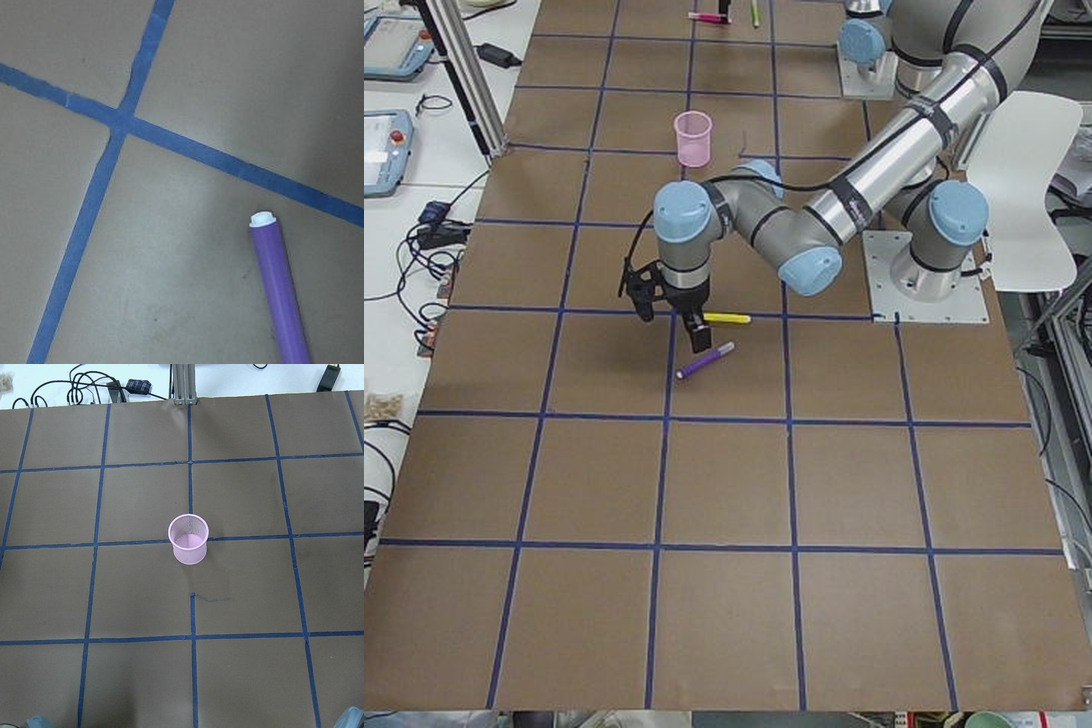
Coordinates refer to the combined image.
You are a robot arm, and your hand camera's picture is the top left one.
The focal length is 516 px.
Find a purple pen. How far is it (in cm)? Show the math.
Location: (285, 324)
Opposite edges: (274, 331), (302, 324)
Apparent span = sqrt((302 - 274)**2 + (331 - 324)**2) = 29 px
Physical span ~ 1.6 cm
Depth = focal length * physical span / apparent span = 516 * 1.6 / 29 = 28.5 cm
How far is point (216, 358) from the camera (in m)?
0.290
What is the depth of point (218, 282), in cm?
28.4
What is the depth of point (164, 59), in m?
0.269
